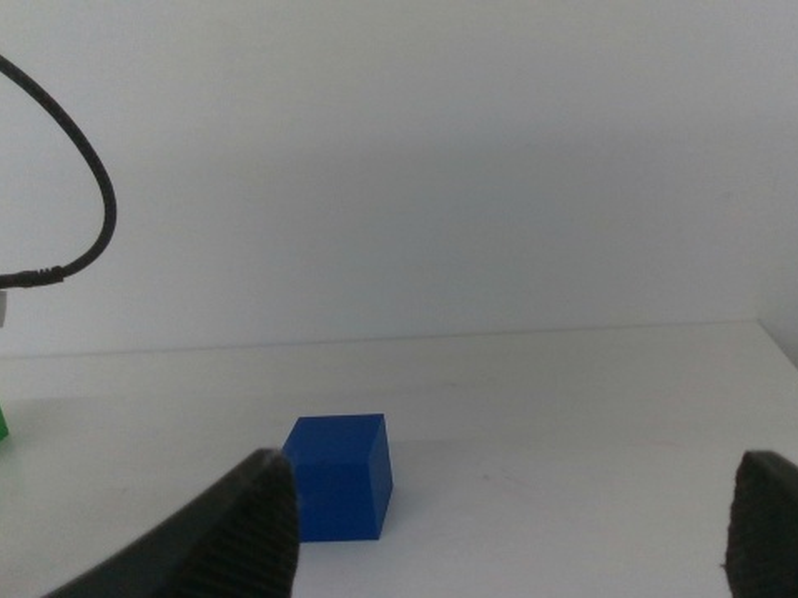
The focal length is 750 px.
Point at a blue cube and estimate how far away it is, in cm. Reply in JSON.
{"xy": [336, 450], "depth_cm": 40.3}
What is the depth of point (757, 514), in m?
0.108
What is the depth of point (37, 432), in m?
0.558
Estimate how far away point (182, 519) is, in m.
0.091
